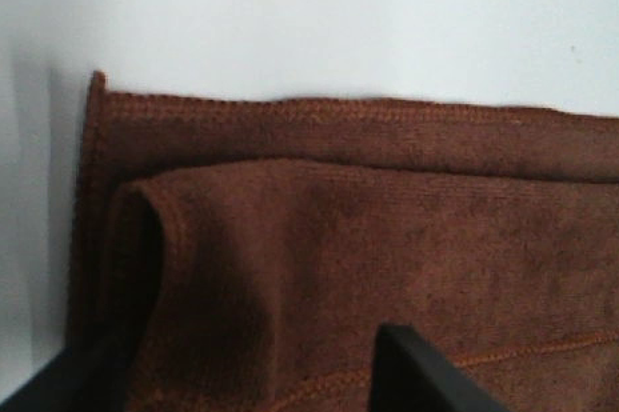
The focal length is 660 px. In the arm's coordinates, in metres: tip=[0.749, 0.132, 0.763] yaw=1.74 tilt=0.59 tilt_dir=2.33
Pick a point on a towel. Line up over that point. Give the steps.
Towel: pixel (360, 256)
Where the gripper would land: (209, 350)
Gap right in the picture: about 0.052 m
Gap up in the picture: about 0.015 m
Picture right, in the arm's axes = (cos(yaw), sin(yaw)) = (cos(1.74), sin(1.74)) = (-0.168, 0.986)
Picture up, in the arm's axes = (-sin(yaw), cos(yaw)) = (-0.986, -0.168)
Move = gap right * picture right + gap up * picture up = 0.052 * (-0.168, 0.986) + 0.015 * (-0.986, -0.168) = (-0.024, 0.049) m
New position = tip + move = (0.749, 0.132) + (-0.024, 0.049) = (0.725, 0.181) m
Length of the move = sqrt((-0.024)^2 + 0.049^2) = 0.055 m
Lined up already (within 0.02 m)? 0.055 >= 0.02, so no
